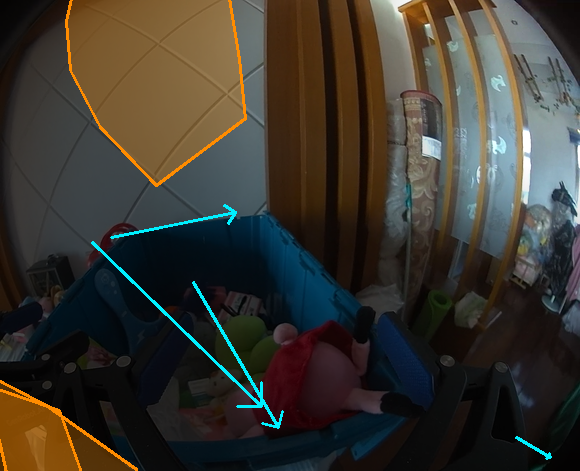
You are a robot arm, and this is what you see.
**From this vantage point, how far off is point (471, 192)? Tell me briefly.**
65.2cm or so.

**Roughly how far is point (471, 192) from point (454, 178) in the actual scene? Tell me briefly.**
Somewhere around 9.6cm.

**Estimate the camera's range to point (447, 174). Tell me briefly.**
About 69.2cm.

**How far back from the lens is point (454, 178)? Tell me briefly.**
I'd estimate 69.1cm.

